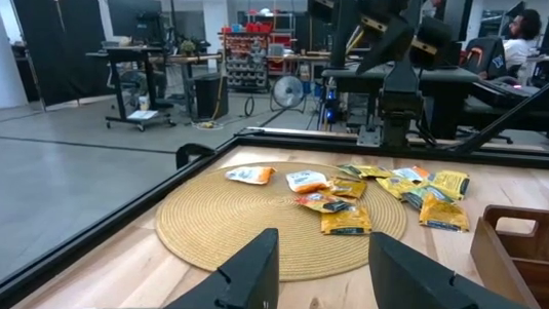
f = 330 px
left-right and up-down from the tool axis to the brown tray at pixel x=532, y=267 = 21 cm to the right; 12 cm down
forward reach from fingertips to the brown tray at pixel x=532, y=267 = 17 cm
